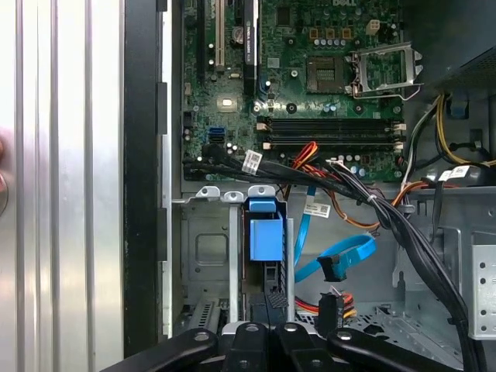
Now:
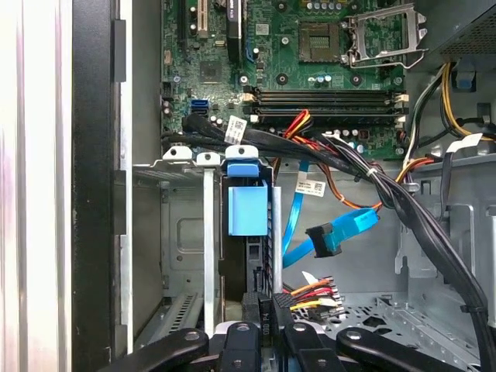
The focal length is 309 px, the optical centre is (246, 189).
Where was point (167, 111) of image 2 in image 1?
[187, 138]
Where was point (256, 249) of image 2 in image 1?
[272, 272]
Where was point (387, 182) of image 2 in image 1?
[385, 207]
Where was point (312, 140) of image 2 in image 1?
[319, 168]
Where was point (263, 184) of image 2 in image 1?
[279, 217]
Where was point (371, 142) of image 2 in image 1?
[372, 165]
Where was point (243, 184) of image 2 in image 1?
[262, 216]
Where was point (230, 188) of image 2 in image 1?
[252, 221]
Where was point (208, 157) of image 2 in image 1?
[233, 195]
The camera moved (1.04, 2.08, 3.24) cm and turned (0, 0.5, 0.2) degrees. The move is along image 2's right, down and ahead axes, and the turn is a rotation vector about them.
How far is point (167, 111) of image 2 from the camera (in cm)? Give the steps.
Same point in image 1: (187, 138)
Lens distortion: small
Without the rotation = (187, 138) rotated by (0, -0.5, -0.2) degrees = (184, 138)
Parallax in y = 138 − 111 = 27 px
Pixels from centre = 138 − 189 = -51 px
Depth = (focal length × move down − pixels from centre × move ahead) / parallax = (309 × 2.08 − (-51) × 3.24) / 27 = (642.72 − (-165.24)) / 27 = 807.96 / 27 = 29.9 cm
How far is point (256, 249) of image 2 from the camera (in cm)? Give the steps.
Same point in image 1: (272, 272)
Lens distortion: small
Without the rotation = (272, 272) rotated by (0, -0.5, -0.2) degrees = (270, 272)
Parallax in y = 272 − 249 = 23 px
Pixels from centre = 272 − 189 = 83 px
Depth = (focal length × move down − pixels from centre × move ahead) / parallax = (309 × 2.08 − 83 × 3.24) / 23 = (642.72 − 268.92) / 23 = 373.8 / 23 = 16.3 cm
